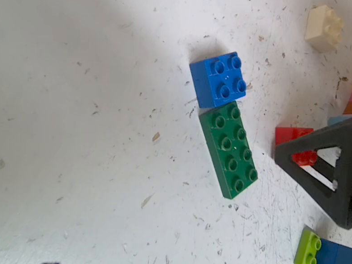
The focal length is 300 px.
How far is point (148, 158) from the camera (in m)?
0.195
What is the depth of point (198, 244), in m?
0.216
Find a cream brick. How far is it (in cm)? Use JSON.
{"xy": [324, 29], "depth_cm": 29.2}
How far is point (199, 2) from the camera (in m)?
0.225
